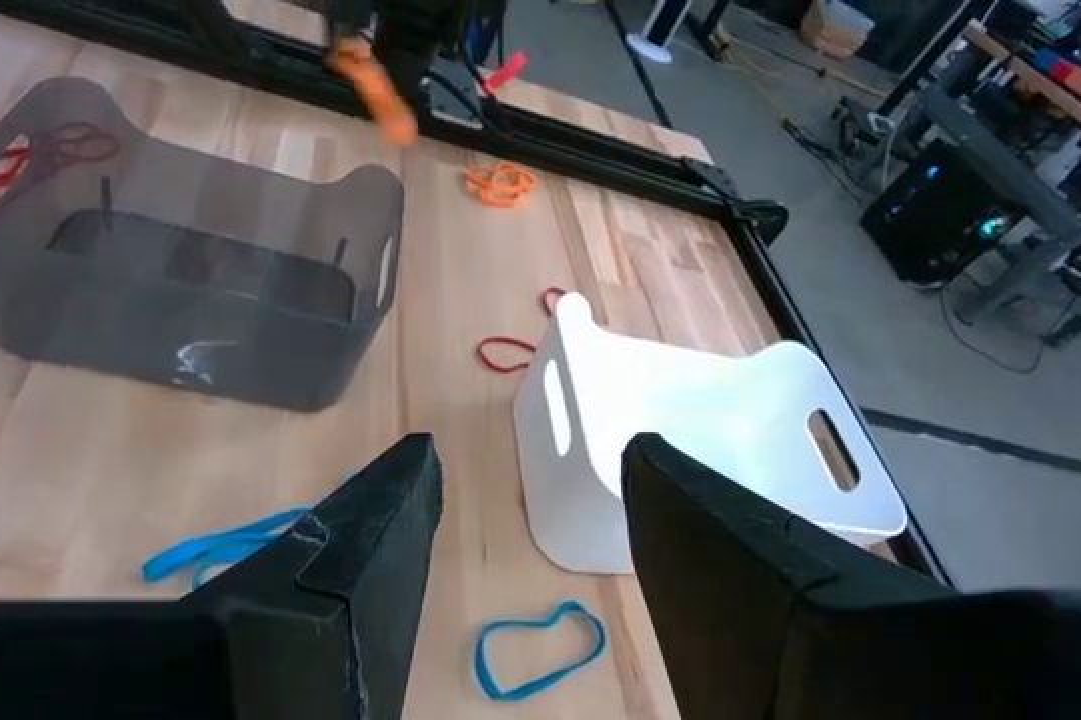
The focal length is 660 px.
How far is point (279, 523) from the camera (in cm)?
30.7
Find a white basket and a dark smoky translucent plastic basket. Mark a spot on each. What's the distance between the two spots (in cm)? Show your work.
White basket: at (613, 387), depth ≈ 43.1 cm
Dark smoky translucent plastic basket: at (239, 267), depth ≈ 40.6 cm
Offset across the image ≈ 24.9 cm
Depth offset = 43.1 - 40.6 = 2.5 cm
Distance = √(offset across the image² + depth offset²) = √(24.9² + 2.5²) = 25.0 cm
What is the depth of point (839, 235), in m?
3.125
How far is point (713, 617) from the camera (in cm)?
7.6
